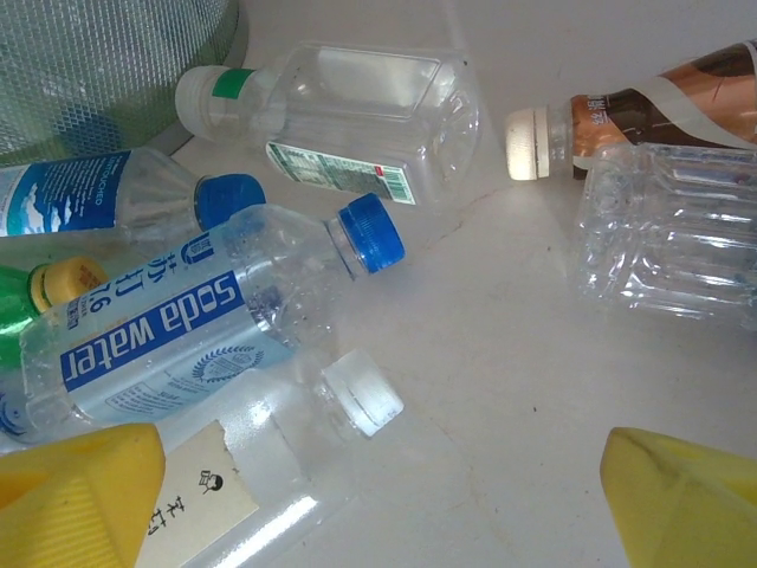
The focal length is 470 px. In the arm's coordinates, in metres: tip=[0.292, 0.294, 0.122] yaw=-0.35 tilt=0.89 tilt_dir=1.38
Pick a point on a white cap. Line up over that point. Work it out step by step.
White cap: at (367, 395)
Going straight down, the gripper lands at: (431, 467)
Gap right in the image ≈ -0.018 m
Gap up in the image ≈ 0.022 m
Image right, in the arm's axes = (cos(yaw), sin(yaw)) = (cos(-0.35), sin(-0.35)) = (0.939, -0.343)
Image up, in the arm's axes = (-sin(yaw), cos(yaw)) = (0.343, 0.939)
Move = gap right × image right + gap up × image up = -0.018 × (0.939, -0.343) + 0.022 × (0.343, 0.939) = (-0.009, 0.027) m
Goal = tip + move = (0.292, 0.294) + (-0.009, 0.027) = (0.283, 0.321) m
Length of the move = √((-0.009)² + 0.027²) = 0.028 m
Lined up before the move (within 0.02 m)? 0.028 ≥ 0.02, so no
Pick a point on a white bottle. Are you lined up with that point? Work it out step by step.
White bottle: at (350, 118)
Going straight down, the gripper lands at: (431, 467)
Gap right in the image ≈ -0.023 m
Gap up in the image ≈ 0.136 m
Image right, in the arm's axes = (cos(yaw), sin(yaw)) = (cos(-0.35), sin(-0.35)) = (0.939, -0.343)
Image up, in the arm's axes = (-sin(yaw), cos(yaw)) = (0.343, 0.939)
Move = gap right × image right + gap up × image up = -0.023 × (0.939, -0.343) + 0.136 × (0.343, 0.939) = (0.025, 0.136) m
Goal = tip + move = (0.292, 0.294) + (0.025, 0.136) = (0.317, 0.430) m
Length of the move = √(0.025² + 0.136²) = 0.138 m
Lined up (within 0.02 m)? 0.138 ≥ 0.02, so no
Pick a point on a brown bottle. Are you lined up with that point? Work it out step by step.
Brown bottle: at (700, 103)
Going straight down, the gripper lands at: (431, 467)
Gap right in the image ≈ 0.112 m
Gap up in the image ≈ 0.126 m
Image right, in the arm's axes = (cos(yaw), sin(yaw)) = (cos(-0.35), sin(-0.35)) = (0.939, -0.343)
Image up, in the arm's axes = (-sin(yaw), cos(yaw)) = (0.343, 0.939)
Move = gap right × image right + gap up × image up = 0.112 × (0.939, -0.343) + 0.126 × (0.343, 0.939) = (0.148, 0.080) m
Goal = tip + move = (0.292, 0.294) + (0.148, 0.080) = (0.440, 0.374) m
Length of the move = √(0.148² + 0.080²) = 0.168 m
Lined up (within 0.02 m)? 0.168 ≥ 0.02, so no
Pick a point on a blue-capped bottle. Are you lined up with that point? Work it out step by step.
Blue-capped bottle: at (221, 307)
Going straight down, the gripper lands at: (431, 467)
Gap right in the image ≈ -0.071 m
Gap up in the image ≈ 0.054 m
Image right, in the arm's axes = (cos(yaw), sin(yaw)) = (cos(-0.35), sin(-0.35)) = (0.939, -0.343)
Image up, in the arm's axes = (-sin(yaw), cos(yaw)) = (0.343, 0.939)
Move = gap right × image right + gap up × image up = -0.071 × (0.939, -0.343) + 0.054 × (0.343, 0.939) = (-0.048, 0.075) m
Goal = tip + move = (0.292, 0.294) + (-0.048, 0.075) = (0.244, 0.369) m
Length of the move = √((-0.048)² + 0.075²) = 0.089 m
Lined up (within 0.02 m)? 0.089 ≥ 0.02, so no
